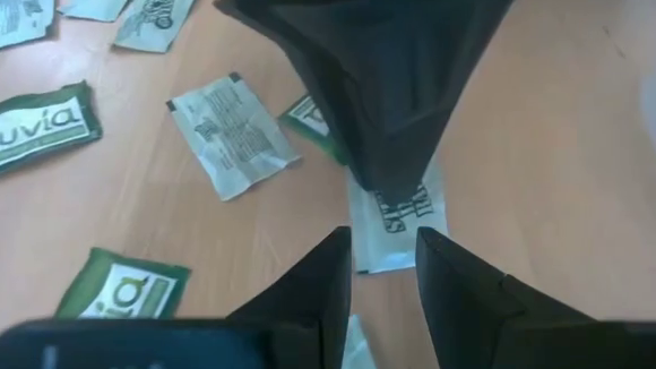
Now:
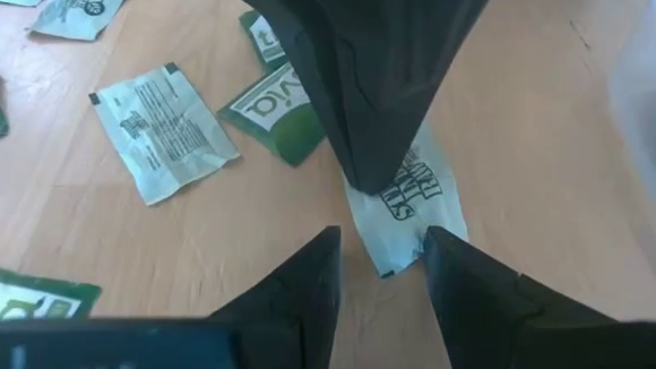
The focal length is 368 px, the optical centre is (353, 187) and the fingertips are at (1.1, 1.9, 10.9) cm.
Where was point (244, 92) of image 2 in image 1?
[301, 100]
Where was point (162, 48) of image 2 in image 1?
[224, 58]
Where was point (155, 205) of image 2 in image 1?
[229, 201]
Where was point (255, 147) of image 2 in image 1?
[313, 150]
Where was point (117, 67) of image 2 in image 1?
[187, 76]
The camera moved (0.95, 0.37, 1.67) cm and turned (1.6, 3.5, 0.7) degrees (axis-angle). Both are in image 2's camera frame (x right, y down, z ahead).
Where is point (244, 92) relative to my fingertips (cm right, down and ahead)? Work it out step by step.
Same point in image 1: (301, 100)
Lens distortion: small
With the camera's turn undone = (301, 100) rotated by (-1.6, -3.5, -0.7) degrees = (277, 111)
Disparity in x = 277 - 244 = 33 px
Pixels from centre = 277 - 353 = -76 px
Depth = (focal length * move right - pixels from centre * move ahead) / disparity = (368 * 0.95 - (-76) * 1.67) / 33 = (349.6 - (-126.92)) / 33 = 476.52 / 33 = 14.4 cm
Right of the camera = (x - centre x) * depth / focal length = (244 - 353) * 14.4 / 368 = -4.3 cm
Down from the camera = (y - centre y) * depth / focal length = (92 - 187) * 14.4 / 368 = -3.7 cm
Offset = (right, down, depth) - fingertips = (-4.3, -3.7, 14.4) - (1.1, 1.9, 10.9) = (-5.4, -5.6, 3.5) cm
Between the fingers? no
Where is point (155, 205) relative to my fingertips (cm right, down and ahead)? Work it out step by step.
Same point in image 1: (229, 201)
Lens distortion: small
With the camera's turn undone = (229, 201) rotated by (-1.6, -3.5, -0.7) degrees = (203, 213)
Disparity in x = 203 - 155 = 48 px
Pixels from centre = 203 - 353 = -150 px
Depth = (focal length * move right - pixels from centre * move ahead) / disparity = (368 * 0.95 - (-150) * 1.67) / 48 = (349.6 - (-250.5)) / 48 = 600.1 / 48 = 12.5 cm
Right of the camera = (x - centre x) * depth / focal length = (155 - 353) * 12.5 / 368 = -6.7 cm
Down from the camera = (y - centre y) * depth / focal length = (205 - 187) * 12.5 / 368 = 0.6 cm
Offset = (right, down, depth) - fingertips = (-6.7, 0.6, 12.5) - (1.1, 1.9, 10.9) = (-7.8, -1.3, 1.6) cm
Between the fingers? no
